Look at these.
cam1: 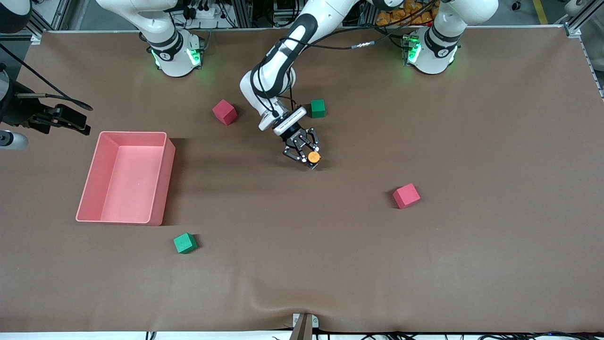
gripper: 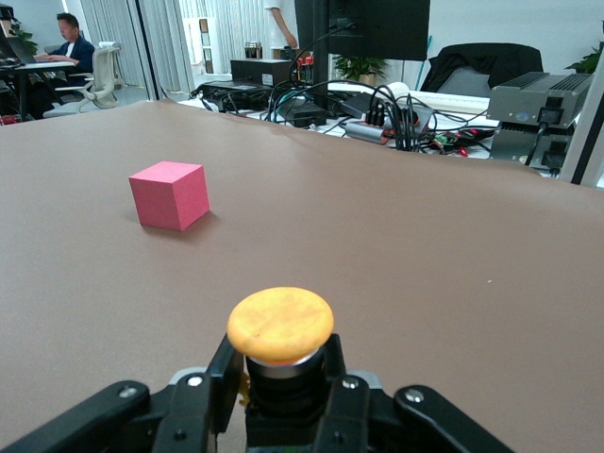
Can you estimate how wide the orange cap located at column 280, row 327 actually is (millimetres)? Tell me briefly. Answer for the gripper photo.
roughly 38 mm
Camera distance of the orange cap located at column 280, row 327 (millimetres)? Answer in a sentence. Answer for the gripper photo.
It's about 126 mm away.
